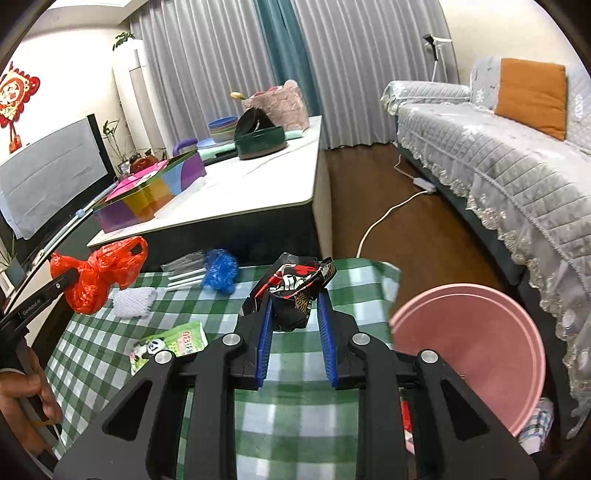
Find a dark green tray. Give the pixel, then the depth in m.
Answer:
[260, 142], 0.522 m

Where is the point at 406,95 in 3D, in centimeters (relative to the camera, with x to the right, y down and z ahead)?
(74.3, -98.4, 114.2)

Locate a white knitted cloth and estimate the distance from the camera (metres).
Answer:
(133, 301), 0.310 metres

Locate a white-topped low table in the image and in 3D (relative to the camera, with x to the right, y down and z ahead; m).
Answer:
(266, 192), at (-0.043, -0.074, 0.329)

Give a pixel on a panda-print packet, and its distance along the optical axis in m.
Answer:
(170,343), 0.250 m

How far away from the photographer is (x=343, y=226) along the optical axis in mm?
942

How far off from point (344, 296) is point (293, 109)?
694 mm

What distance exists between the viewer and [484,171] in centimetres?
48.5

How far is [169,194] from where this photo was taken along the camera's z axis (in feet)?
1.34

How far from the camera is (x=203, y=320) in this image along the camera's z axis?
0.936ft

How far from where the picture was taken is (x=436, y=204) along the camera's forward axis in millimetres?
911

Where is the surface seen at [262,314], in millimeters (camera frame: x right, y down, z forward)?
(-14, 31, 94)

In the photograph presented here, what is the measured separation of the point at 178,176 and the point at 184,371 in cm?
47.2

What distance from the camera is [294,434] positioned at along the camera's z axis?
0.490 ft

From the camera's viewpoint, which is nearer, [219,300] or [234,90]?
[219,300]

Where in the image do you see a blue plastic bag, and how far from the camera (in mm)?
(221, 273), 306 mm

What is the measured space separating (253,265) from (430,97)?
5.314ft

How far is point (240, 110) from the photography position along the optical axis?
1810mm

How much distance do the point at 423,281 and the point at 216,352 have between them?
69.4 centimetres

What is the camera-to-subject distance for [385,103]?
1329mm

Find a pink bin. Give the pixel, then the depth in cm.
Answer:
(476,350), 26.5 cm
